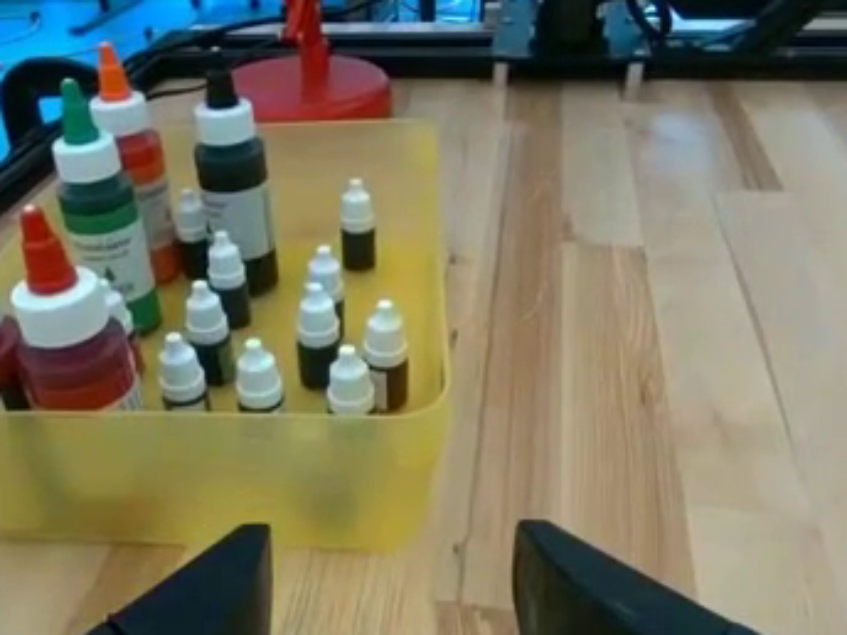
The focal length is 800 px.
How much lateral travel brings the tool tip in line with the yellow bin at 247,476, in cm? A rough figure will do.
Left: 4 cm
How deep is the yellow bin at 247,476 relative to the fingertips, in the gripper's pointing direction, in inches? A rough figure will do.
~5 in
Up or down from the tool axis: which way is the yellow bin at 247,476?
Down
